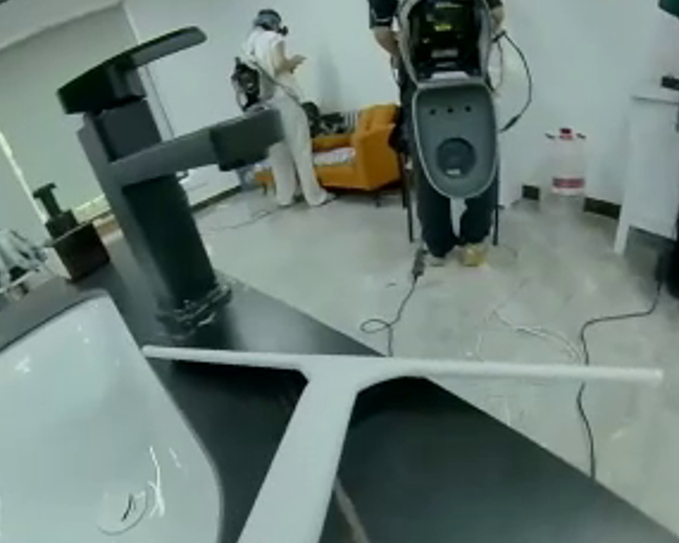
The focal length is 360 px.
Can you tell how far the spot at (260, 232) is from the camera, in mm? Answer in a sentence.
The z-distance from the camera to the spot at (260, 232) is 3020 mm.
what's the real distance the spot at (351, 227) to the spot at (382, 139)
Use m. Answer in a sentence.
Measured point to point, the spot at (351, 227) and the spot at (382, 139) are 0.745 m apart.
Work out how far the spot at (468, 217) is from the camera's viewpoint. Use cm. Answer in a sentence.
The z-distance from the camera to the spot at (468, 217) is 182.1 cm.
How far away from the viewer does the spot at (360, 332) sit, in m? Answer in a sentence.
The distance from the camera to the spot at (360, 332) is 1.526 m.
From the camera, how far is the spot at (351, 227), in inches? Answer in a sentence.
Relative to the camera, the spot at (351, 227) sits at a depth of 104.7 in.
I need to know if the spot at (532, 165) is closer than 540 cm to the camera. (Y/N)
Y.
